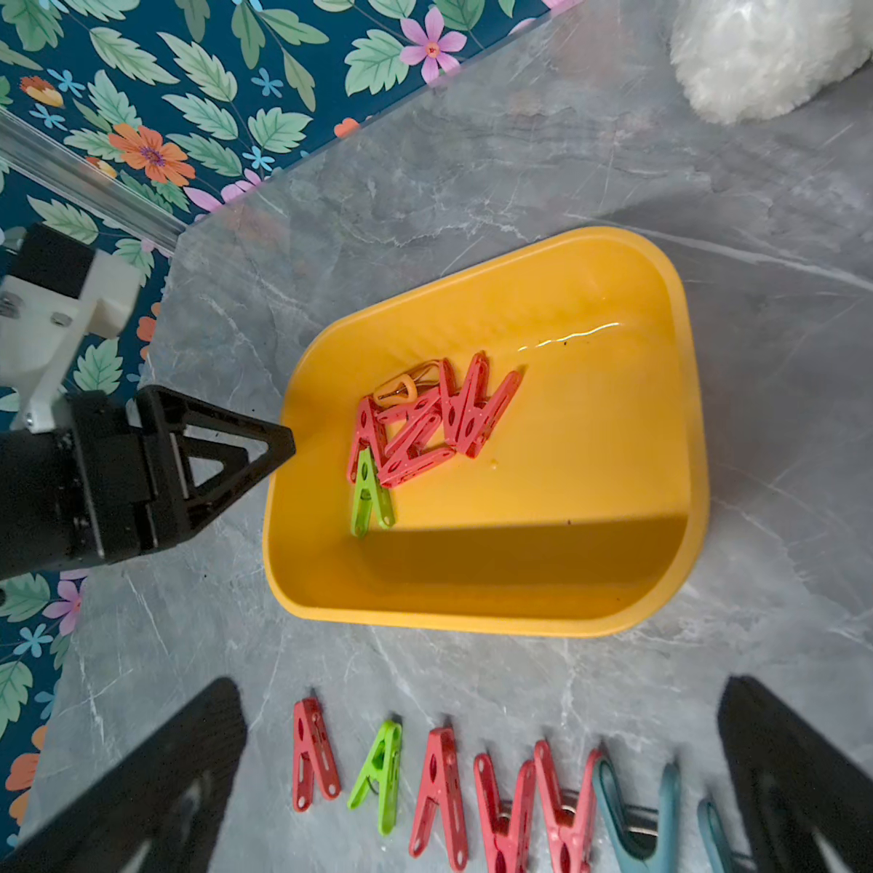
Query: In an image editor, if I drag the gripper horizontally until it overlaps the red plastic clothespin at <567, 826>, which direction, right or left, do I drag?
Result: Right
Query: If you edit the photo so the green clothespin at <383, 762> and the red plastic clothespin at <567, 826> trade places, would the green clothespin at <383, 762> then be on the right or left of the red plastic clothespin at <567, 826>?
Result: Right
